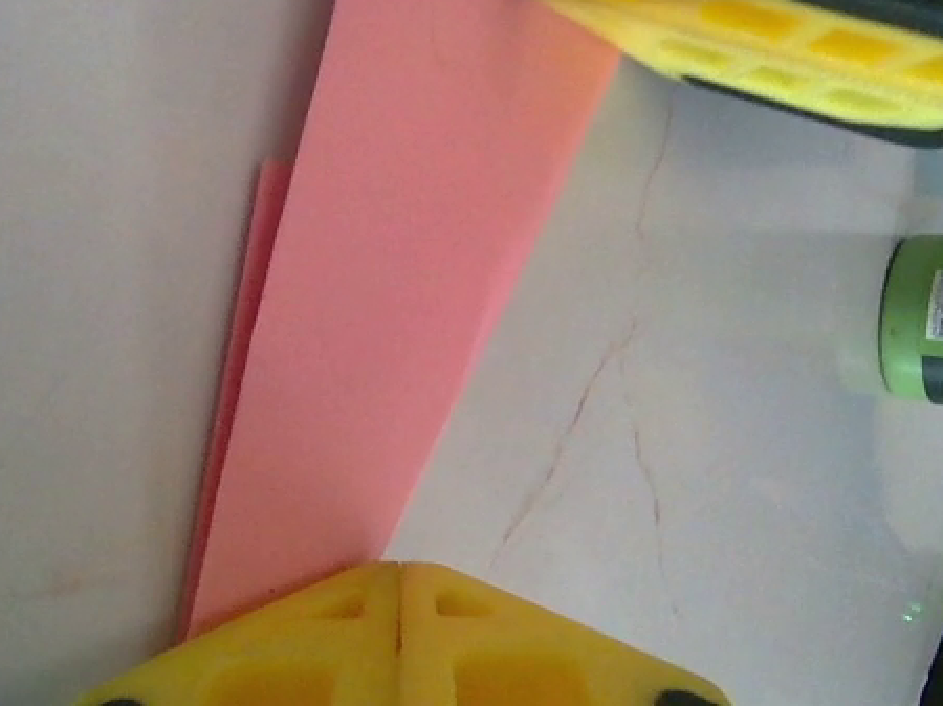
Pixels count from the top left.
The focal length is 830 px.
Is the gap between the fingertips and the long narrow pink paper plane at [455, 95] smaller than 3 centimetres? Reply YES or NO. NO.
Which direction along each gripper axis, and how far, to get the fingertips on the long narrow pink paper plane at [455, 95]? 0.7 centimetres right, 5.1 centimetres up, 3.1 centimetres forward.
